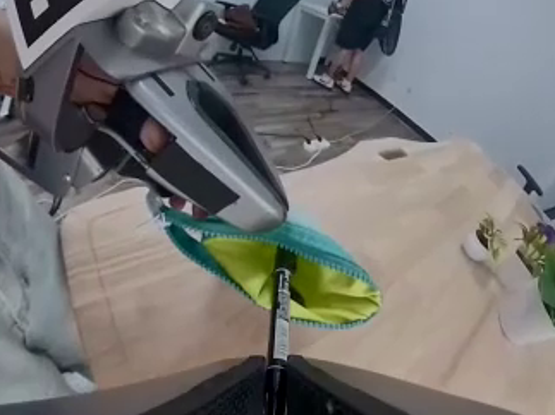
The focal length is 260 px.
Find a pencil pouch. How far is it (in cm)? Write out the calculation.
Position in the image: (304, 273)
Endpoints: (160, 210), (379, 310)
Size in the image = √((379 − 160)² + (310 − 210)²) = 241 px
Physical size ≈ 15.0 cm
Distance = focal length × physical size ÷ size in the image = 260 × 15.0 ÷ 241 = 16.2 cm
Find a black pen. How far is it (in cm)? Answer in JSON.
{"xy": [280, 333], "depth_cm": 12.2}
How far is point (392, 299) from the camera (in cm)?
34.2
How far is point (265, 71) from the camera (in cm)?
256.2
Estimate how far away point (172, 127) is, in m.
0.098
